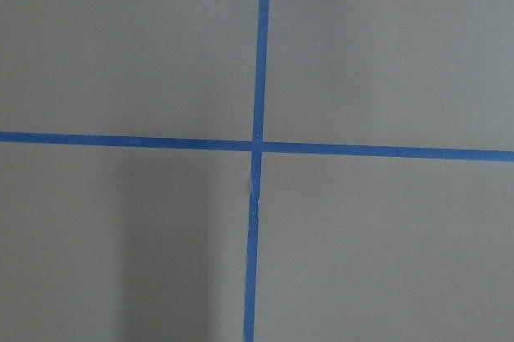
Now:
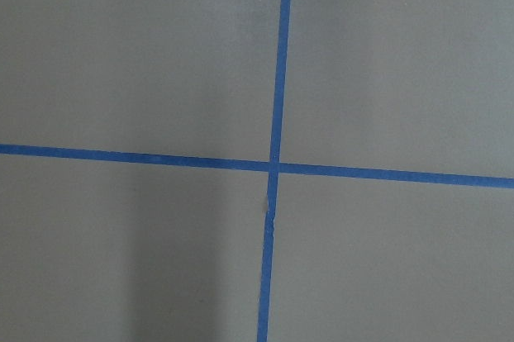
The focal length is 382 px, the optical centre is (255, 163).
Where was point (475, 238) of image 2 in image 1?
[467, 214]
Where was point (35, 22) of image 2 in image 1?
[2, 2]
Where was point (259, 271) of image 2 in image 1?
[245, 254]
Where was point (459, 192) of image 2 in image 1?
[449, 167]
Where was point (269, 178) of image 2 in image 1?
[253, 157]
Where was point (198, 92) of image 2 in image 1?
[176, 70]
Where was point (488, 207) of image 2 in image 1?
[480, 182]
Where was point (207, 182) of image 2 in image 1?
[188, 163]
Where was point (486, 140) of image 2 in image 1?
[477, 112]
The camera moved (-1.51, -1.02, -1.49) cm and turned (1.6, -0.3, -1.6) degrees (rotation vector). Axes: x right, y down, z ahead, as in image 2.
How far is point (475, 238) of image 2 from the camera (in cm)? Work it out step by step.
Match in image 1: (467, 214)
Lens distortion: small
With the camera's turn undone = (467, 214) rotated by (-1.6, 0.3, 1.6) degrees = (469, 231)
Disparity in y = 231 - 238 = -7 px, too small to triangulate
Depth by eye ~ 38.4 cm
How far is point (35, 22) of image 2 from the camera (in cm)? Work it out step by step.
Match in image 1: (2, 2)
Lens distortion: small
With the camera's turn undone = (2, 2) rotated by (-1.6, 0.3, 1.6) degrees = (12, 8)
Disparity in x = 12 - 35 = -23 px
Pixels from centre = 12 - 255 = -243 px
Depth = (focal length * move right - pixels from centre * move ahead) / disparity = (382 * (-1.51) - (-243) * (-1.49)) / (-23) = (-576.82 - 362.07) / (-23) = -938.89 / (-23) = 40.8 cm
